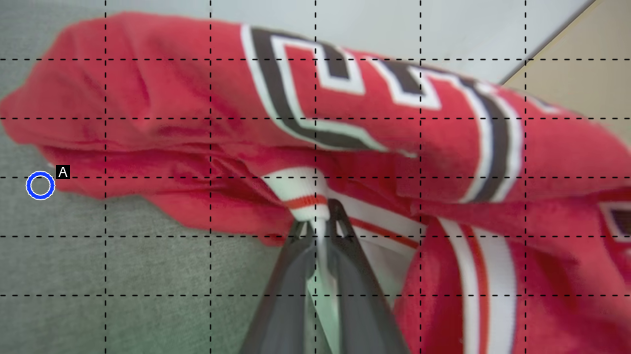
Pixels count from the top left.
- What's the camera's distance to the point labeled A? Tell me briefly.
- Close to 10.0 cm.
